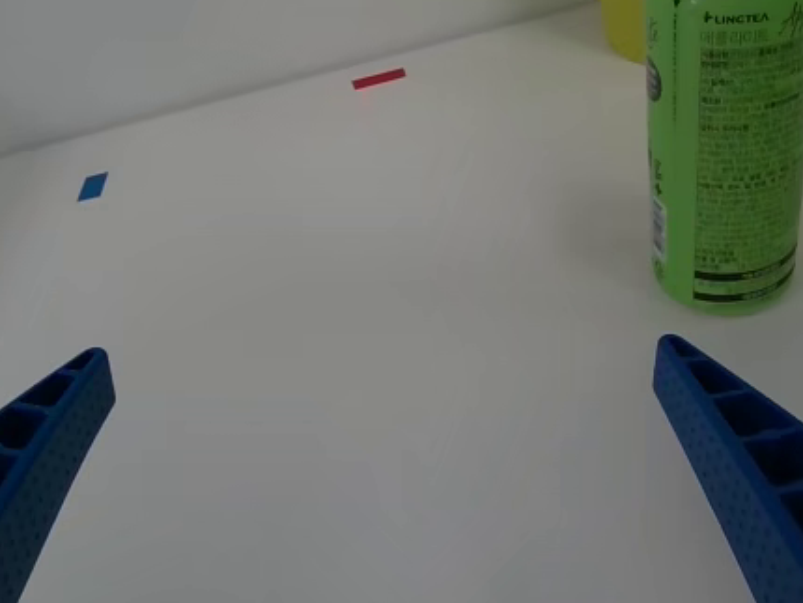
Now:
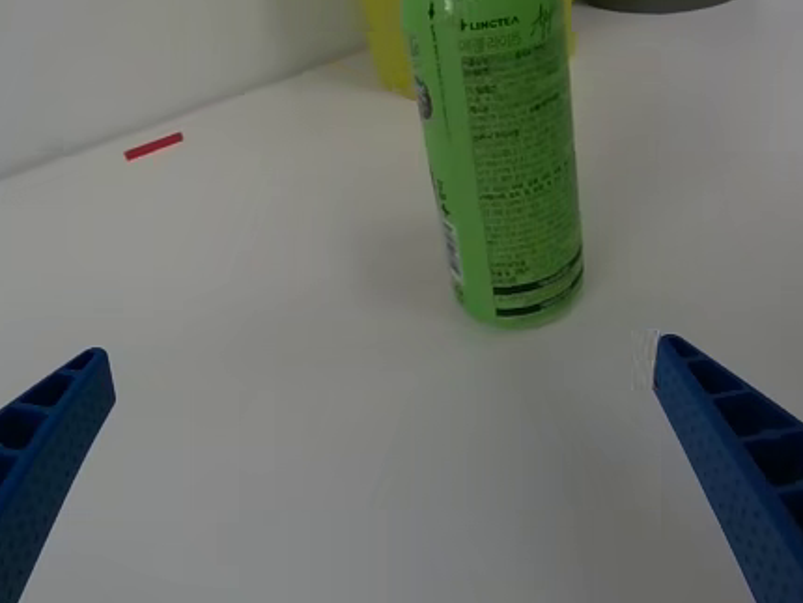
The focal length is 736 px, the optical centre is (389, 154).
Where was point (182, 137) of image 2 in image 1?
[404, 73]
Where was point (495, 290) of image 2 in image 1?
[697, 274]
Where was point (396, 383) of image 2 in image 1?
[584, 342]
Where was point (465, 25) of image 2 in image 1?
[710, 17]
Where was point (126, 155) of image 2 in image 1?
[351, 84]
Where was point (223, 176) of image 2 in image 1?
[441, 116]
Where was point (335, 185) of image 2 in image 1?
[547, 141]
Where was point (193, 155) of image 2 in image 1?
[411, 94]
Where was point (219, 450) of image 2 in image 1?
[416, 367]
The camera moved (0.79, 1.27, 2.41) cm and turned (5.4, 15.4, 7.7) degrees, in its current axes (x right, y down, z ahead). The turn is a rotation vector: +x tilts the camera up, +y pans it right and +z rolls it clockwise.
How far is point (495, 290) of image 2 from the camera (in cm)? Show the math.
Same point in image 1: (697, 274)
Lens distortion: small
With the camera's turn undone = (697, 274) rotated by (-5.4, -15.4, -7.7) degrees = (504, 308)
Parallax in y = 308 - 290 = 18 px
Pixels from centre = 308 - 154 = 154 px
Depth = (focal length * move down - pixels from centre * move ahead) / parallax = (736 * 1.27 - 154 * 2.41) / 18 = (934.72 - 371.14) / 18 = 563.58 / 18 = 31.3 cm
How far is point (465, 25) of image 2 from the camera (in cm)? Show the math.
Same point in image 1: (710, 17)
Lens distortion: small
With the camera's turn undone = (710, 17) rotated by (-5.4, -15.4, -7.7) degrees = (478, 70)
Parallax in y = 70 - 25 = 45 px
Pixels from centre = 70 - 154 = -84 px
Depth = (focal length * move down - pixels from centre * move ahead) / parallax = (736 * 1.27 - (-84) * 2.41) / 45 = (934.72 - (-202.44)) / 45 = 1137.16 / 45 = 25.3 cm
